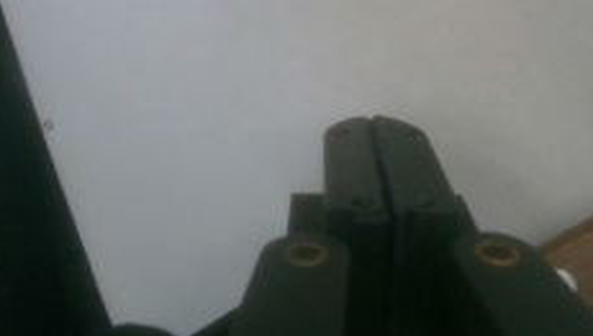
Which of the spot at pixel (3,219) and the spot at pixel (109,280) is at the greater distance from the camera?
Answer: spot at pixel (3,219)
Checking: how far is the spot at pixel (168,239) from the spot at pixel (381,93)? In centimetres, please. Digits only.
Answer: 6
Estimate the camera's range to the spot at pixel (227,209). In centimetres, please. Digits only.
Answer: 13
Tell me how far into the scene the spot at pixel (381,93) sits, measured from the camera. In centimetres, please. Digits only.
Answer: 13
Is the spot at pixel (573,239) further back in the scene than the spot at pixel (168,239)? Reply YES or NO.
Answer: NO.
